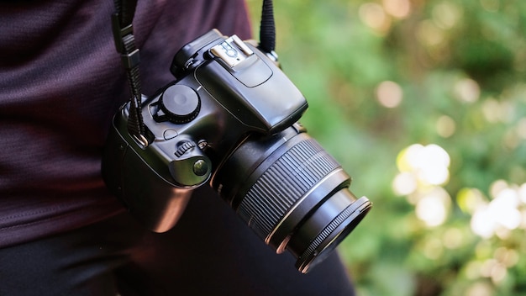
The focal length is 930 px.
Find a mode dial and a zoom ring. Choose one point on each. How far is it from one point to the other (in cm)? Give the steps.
Mode dial: pixel (180, 103), depth ≈ 48.1 cm
Zoom ring: pixel (285, 185), depth ≈ 49.2 cm
Difference in the image plane ≈ 6.9 cm
Depth difference = 49.2 - 48.1 = 1.1 cm
Distance = √(difference in the image plane² + depth difference²) = √(6.9² + 1.1²) = 7.0 cm
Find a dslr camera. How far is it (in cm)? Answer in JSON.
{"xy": [234, 150], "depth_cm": 49.8}
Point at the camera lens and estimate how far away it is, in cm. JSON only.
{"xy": [291, 195], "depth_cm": 49.1}
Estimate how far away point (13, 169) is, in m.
0.477
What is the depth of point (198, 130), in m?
0.487
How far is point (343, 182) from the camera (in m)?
0.505
